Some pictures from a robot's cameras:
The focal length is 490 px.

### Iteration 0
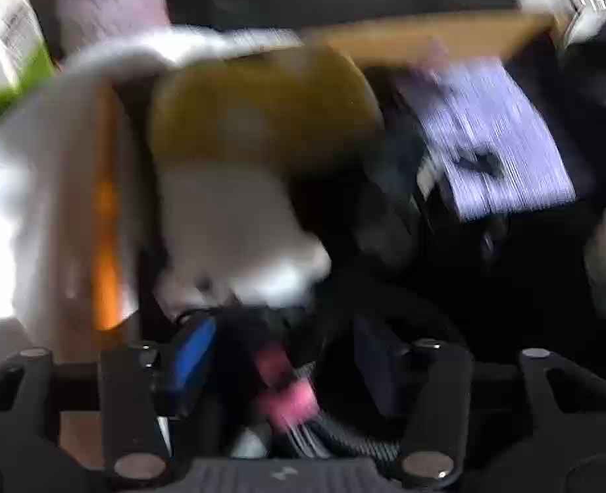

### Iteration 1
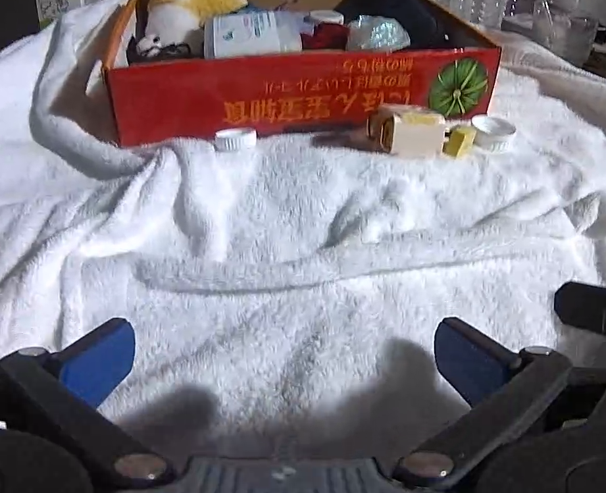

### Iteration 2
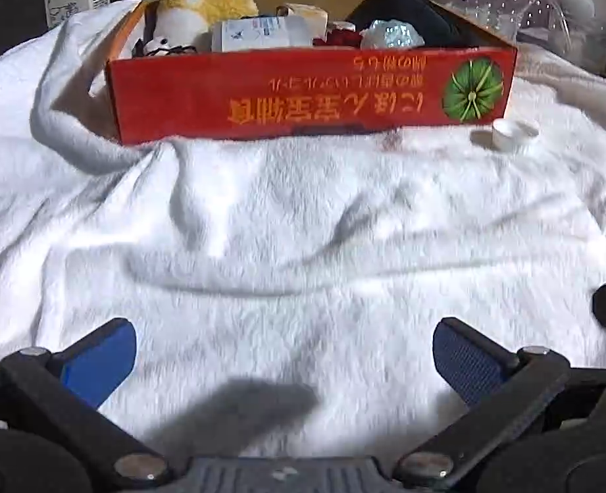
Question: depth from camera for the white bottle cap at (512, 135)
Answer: Its depth is about 35.7 cm.

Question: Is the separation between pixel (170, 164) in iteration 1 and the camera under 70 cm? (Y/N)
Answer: Y

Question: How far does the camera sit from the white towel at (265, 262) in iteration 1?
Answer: Estimated at 28.0 cm.

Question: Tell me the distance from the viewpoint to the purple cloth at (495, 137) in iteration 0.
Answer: 23.8 cm.

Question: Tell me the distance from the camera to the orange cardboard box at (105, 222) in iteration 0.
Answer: Somewhere near 16.9 cm.

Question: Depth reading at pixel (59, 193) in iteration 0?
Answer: Somewhere near 20.2 cm.

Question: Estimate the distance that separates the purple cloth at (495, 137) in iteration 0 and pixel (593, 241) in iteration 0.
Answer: It comes to 7.5 cm.

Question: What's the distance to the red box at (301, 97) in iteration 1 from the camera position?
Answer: 35.9 cm or so.

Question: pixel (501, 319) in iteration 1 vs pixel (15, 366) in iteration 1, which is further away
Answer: Pixel (501, 319) in iteration 1 sits farther back.

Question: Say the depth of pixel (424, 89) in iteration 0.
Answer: Estimated at 25.1 cm.

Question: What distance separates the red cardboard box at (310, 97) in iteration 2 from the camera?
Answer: About 34.4 cm from the camera.

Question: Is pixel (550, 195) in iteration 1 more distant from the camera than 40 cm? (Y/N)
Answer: N

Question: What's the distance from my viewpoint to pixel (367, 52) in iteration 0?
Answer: Roughly 24.3 cm.

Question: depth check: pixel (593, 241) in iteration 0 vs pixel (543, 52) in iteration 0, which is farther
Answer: I think pixel (543, 52) in iteration 0.

